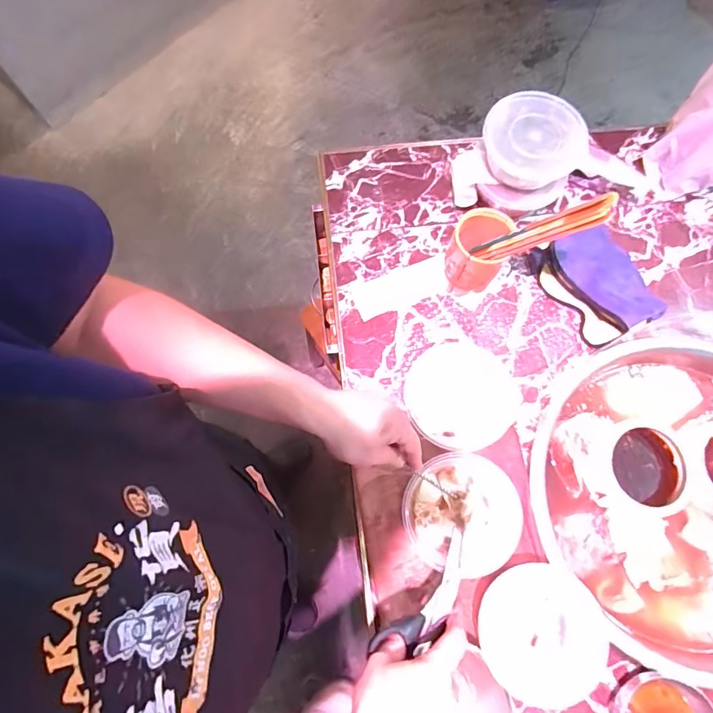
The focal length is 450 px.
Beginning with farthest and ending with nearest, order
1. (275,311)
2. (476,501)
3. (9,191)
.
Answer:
1. (275,311)
2. (476,501)
3. (9,191)

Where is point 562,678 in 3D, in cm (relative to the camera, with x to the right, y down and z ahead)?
(23.1, 36.2, 50.9)

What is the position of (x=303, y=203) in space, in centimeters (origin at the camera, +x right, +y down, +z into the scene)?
(-19.6, -56.1, 166.4)

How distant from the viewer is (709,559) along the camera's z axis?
0.62m

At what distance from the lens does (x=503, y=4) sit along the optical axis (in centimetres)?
198.1

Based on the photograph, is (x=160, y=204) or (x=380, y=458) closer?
(x=380, y=458)

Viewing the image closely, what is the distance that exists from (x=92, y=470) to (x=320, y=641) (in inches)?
49.29

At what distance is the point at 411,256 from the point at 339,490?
82.2 centimetres

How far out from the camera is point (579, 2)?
191.4 cm

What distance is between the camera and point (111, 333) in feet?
1.23

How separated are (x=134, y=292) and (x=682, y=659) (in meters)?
0.76

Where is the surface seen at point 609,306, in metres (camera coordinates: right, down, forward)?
(0.366, -0.072, 0.655)

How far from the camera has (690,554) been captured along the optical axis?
63.7 cm

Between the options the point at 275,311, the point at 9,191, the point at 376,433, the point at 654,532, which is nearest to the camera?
the point at 9,191

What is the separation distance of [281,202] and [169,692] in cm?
159.5

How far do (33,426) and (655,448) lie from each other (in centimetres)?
72.8

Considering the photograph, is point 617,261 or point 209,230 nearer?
point 617,261

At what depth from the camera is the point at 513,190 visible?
660 mm

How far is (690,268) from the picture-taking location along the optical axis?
71.4 cm

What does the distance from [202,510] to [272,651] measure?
0.559 feet

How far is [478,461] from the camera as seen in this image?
1.925ft

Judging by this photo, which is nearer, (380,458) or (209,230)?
(380,458)

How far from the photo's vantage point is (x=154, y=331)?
0.39 m
